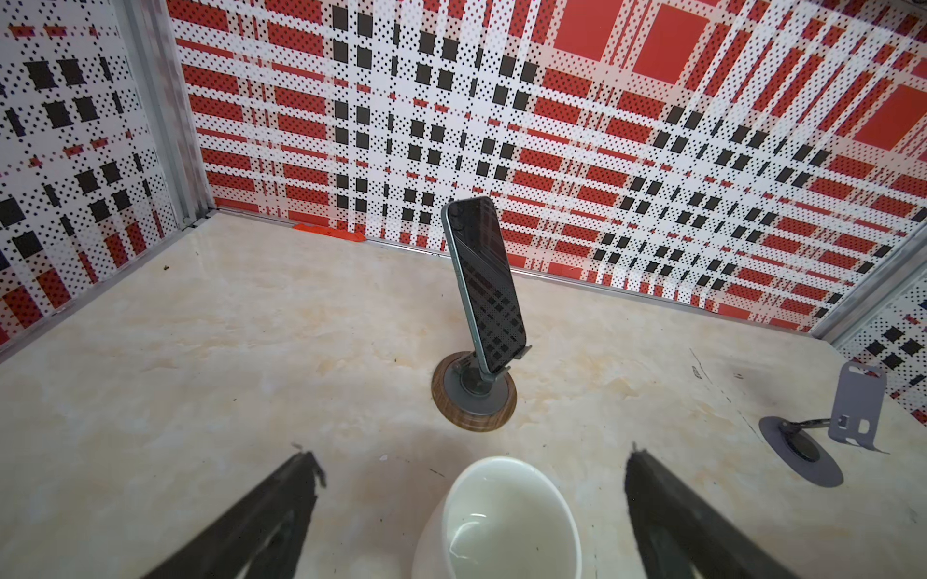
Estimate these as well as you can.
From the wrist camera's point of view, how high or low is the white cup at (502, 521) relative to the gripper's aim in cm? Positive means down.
+16.0
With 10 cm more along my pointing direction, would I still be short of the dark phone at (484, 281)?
Yes
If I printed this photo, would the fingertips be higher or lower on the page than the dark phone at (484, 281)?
Lower
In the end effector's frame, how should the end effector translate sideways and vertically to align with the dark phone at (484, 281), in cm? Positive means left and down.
(-1.5, +4.0)
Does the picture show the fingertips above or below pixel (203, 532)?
Above
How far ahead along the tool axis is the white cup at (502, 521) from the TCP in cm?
7.5
